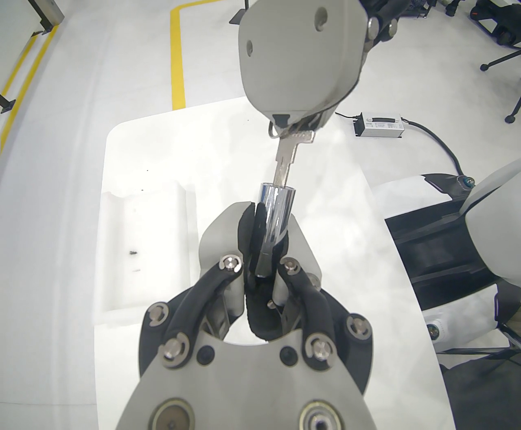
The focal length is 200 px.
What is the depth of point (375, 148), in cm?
117.3
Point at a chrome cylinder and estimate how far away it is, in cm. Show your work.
Location: (277, 199)
Edge pixels: (259, 277), (278, 186)
Size in the image = √((278 − 259)² + (277 − 186)²) = 93 px
Actual size ≈ 5.2 cm
Depth = focal length × actual size / size in the image = 200 × 5.2 / 93 = 11.2 cm
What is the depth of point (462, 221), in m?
0.589
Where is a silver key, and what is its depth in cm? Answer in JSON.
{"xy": [288, 143], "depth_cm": 10.3}
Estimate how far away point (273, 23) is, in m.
0.070
